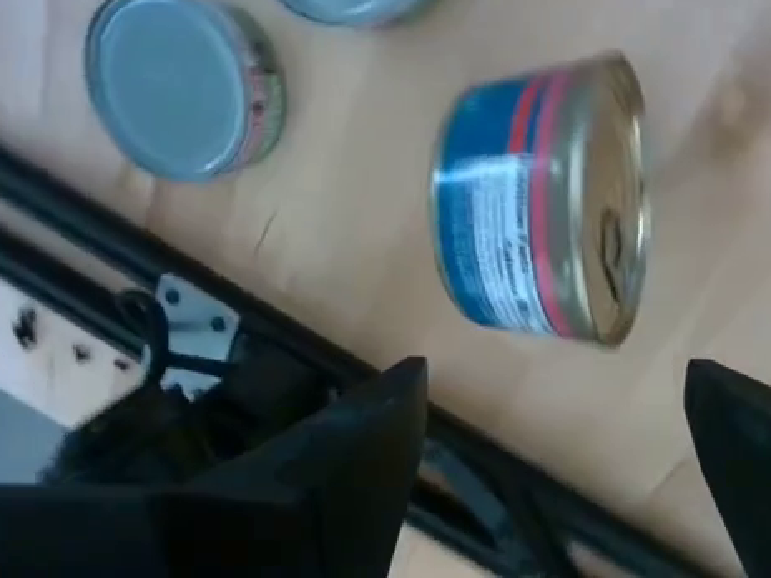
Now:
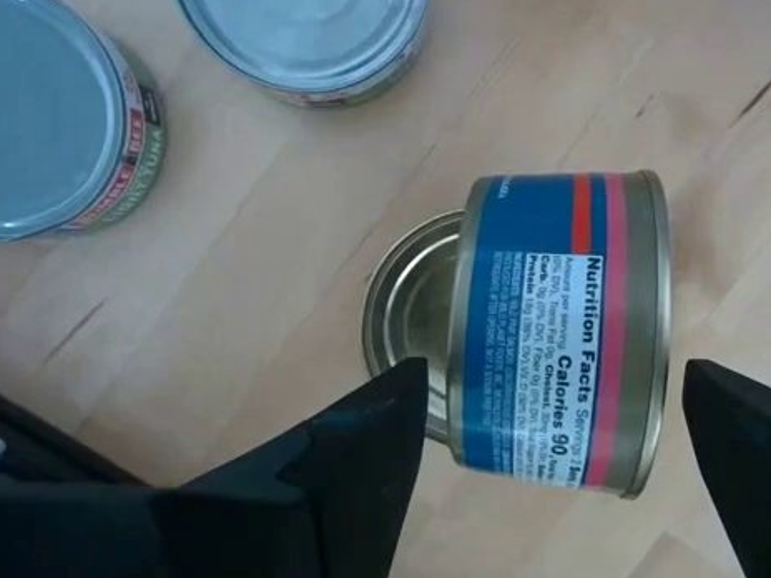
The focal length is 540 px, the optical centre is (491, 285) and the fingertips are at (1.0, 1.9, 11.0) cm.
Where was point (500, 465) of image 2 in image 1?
[494, 322]
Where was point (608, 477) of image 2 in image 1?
[568, 326]
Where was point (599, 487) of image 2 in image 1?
[572, 337]
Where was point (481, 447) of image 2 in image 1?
[474, 310]
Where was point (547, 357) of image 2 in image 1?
[494, 241]
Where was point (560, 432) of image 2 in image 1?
[519, 298]
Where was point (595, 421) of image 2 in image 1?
[538, 286]
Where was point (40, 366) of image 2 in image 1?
[252, 262]
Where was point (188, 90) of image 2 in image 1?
[288, 36]
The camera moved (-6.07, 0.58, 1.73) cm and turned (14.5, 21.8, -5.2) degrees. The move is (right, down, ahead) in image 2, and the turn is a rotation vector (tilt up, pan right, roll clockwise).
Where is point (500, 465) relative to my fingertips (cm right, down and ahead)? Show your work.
Match in image 1: (494, 322)
Lens distortion: small
Without the rotation = (494, 322) rotated by (-14.5, -21.8, 5.2) degrees = (261, 465)
Disparity in x = 261 - 500 = -239 px
Pixels from centre = 261 - 491 = -230 px
Depth = (focal length * move right - pixels from centre * move ahead) / disparity = (540 * (-6.07) - (-230) * 1.73) / (-239) = (-3277.8 - (-397.9)) / (-239) = -2879.9 / (-239) = 12.0 cm
Right of the camera = (x - centre x) * depth / focal length = (500 - 491) * 12.0 / 540 = 0.2 cm
Down from the camera = (y - centre y) * depth / focal length = (465 - 285) * 12.0 / 540 = 4.0 cm
Offset = (right, down, depth) - fingertips = (0.2, 4.0, 12.0) - (1.0, 1.9, 11.0) = (-0.8, 2.1, 1.0) cm
Between the fingers? no
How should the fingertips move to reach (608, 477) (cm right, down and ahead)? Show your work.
Match in image 1: (568, 326)
Lens distortion: small
Without the rotation = (568, 326) rotated by (-14.5, -21.8, 5.2) degrees = (346, 471)
Disparity in x = 346 - 608 = -262 px
Pixels from centre = 346 - 491 = -145 px
Depth = (focal length * move right - pixels from centre * move ahead) / disparity = (540 * (-6.07) - (-145) * 1.73) / (-262) = (-3277.8 - (-250.85)) / (-262) = -3026.95 / (-262) = 11.6 cm
Right of the camera = (x - centre x) * depth / focal length = (608 - 491) * 11.6 / 540 = 2.5 cm
Down from the camera = (y - centre y) * depth / focal length = (477 - 285) * 11.6 / 540 = 4.1 cm
Offset = (right, down, depth) - fingertips = (2.5, 4.1, 11.6) - (1.0, 1.9, 11.0) = (1.5, 2.2, 0.6) cm
Between the fingers? no
